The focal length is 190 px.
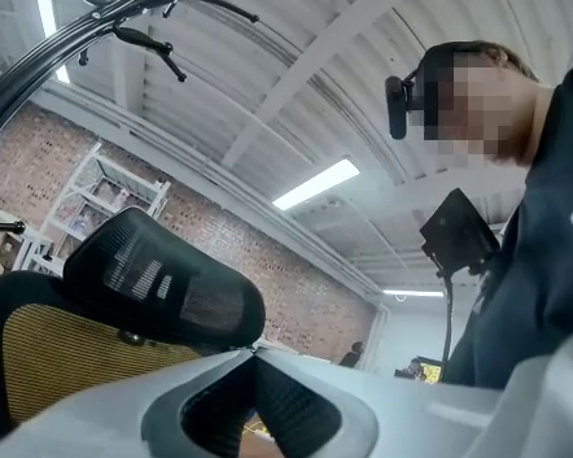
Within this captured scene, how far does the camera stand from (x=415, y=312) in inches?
152.45

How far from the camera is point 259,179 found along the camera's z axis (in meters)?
2.932

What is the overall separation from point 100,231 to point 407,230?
3.285 meters

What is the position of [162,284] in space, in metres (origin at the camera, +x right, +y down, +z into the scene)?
(-0.183, 0.082, 0.248)

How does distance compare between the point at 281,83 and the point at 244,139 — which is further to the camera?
the point at 244,139

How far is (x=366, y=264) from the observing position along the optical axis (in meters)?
3.830

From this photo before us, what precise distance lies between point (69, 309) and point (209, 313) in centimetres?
21.8

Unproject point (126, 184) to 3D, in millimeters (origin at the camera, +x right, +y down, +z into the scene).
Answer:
(-2049, -644, 2035)

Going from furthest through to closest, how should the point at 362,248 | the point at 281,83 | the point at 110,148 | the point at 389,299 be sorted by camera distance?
the point at 389,299
the point at 362,248
the point at 110,148
the point at 281,83

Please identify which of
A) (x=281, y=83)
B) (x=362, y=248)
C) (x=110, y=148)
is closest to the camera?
(x=281, y=83)

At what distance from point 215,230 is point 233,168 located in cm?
98.8

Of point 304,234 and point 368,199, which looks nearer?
point 368,199

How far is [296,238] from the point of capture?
11.230 ft

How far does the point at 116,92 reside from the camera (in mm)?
1609

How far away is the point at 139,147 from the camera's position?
2330 millimetres

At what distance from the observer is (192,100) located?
2060mm

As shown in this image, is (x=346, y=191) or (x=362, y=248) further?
(x=362, y=248)

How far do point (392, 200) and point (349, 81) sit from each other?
1.384m

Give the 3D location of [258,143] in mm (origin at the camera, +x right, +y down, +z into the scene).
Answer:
(-315, -1062, 2338)

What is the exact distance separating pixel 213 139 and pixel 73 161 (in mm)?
2098

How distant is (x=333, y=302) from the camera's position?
3996 millimetres

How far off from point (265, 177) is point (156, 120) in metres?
1.915

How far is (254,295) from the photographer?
380 mm
